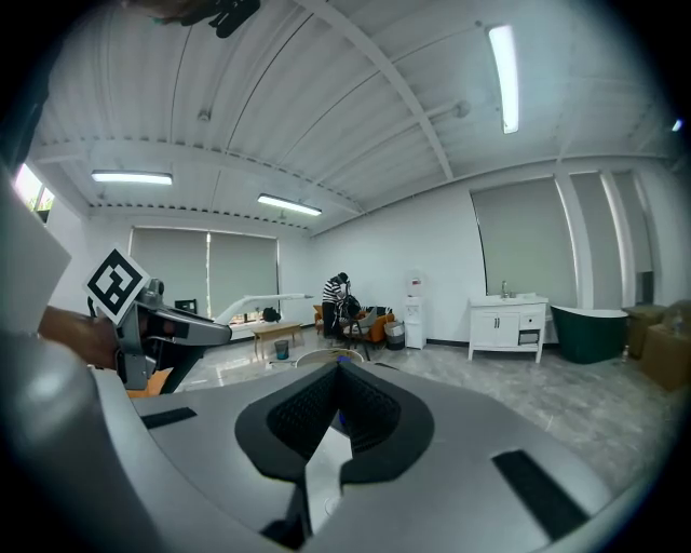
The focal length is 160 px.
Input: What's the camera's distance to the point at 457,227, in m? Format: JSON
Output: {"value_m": 2.22}
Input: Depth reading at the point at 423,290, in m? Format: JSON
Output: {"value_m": 2.58}
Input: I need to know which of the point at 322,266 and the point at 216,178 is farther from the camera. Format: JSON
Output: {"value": "point at 322,266"}
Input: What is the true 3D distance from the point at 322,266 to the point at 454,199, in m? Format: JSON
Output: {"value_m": 3.35}
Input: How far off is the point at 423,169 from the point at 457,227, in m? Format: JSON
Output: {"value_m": 1.06}
